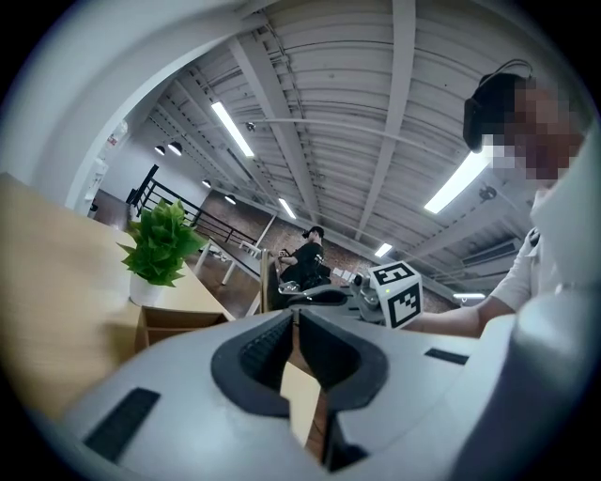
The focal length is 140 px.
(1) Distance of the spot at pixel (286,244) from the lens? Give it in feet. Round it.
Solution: 16 feet.
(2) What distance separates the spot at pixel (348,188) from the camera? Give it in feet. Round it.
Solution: 9 feet.
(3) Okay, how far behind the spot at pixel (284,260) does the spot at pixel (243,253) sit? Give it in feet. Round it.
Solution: 2 feet.
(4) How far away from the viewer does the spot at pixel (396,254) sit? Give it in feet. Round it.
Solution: 13 feet.
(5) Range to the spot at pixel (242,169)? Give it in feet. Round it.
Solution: 13 feet.
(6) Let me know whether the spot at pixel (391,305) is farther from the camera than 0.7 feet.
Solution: No.
